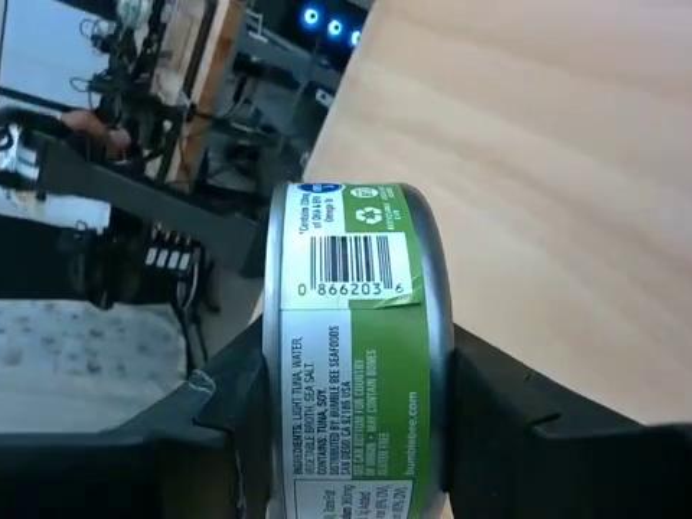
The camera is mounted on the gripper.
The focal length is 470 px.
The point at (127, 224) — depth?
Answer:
1812 mm.
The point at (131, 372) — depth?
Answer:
3142 mm.
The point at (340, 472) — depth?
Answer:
82 mm.
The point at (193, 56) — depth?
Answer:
1550 mm.
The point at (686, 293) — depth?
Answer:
177 mm.
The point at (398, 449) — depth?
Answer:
82 mm.
